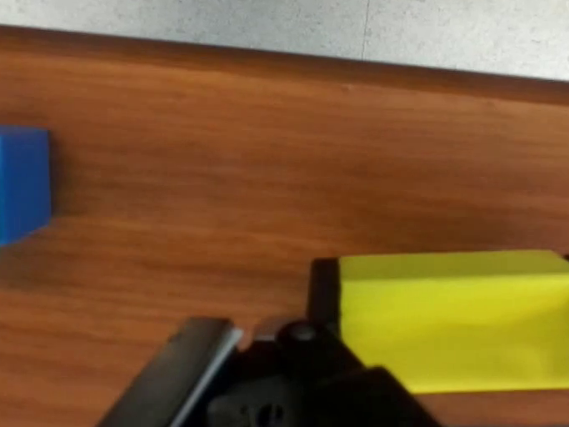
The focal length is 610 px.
**Question:** Say the depth of the spot at (x=361, y=249).
Options: 4.5 in | 7.6 in
**Answer:** 7.6 in

**Question:** Please report the distance between the lens and the spot at (x=296, y=421).
Options: 18.5 in | 37.0 in | 9.3 in | 4.7 in
**Answer:** 4.7 in

**Question:** From this vantage point, how far off is the spot at (x=215, y=368)?
Options: 2.4 in | 4.3 in
**Answer:** 4.3 in

**Question:** How far apart, point to point, are the spot at (x=215, y=368) and the spot at (x=356, y=118)?
Options: 4.0 in | 1.8 in | 2.7 in
**Answer:** 4.0 in

**Question:** How far from the camera would you say the spot at (x=548, y=100) is?
Options: 7.1 in | 12.5 in
**Answer:** 7.1 in

**Question:** I'm wondering how far the spot at (x=165, y=178) is from the spot at (x=361, y=249).
Options: 2.6 in | 1.4 in
**Answer:** 2.6 in

**Question:** distance from camera to the spot at (x=165, y=178)?
Options: 7.8 in | 32.4 in | 15.9 in
**Answer:** 7.8 in

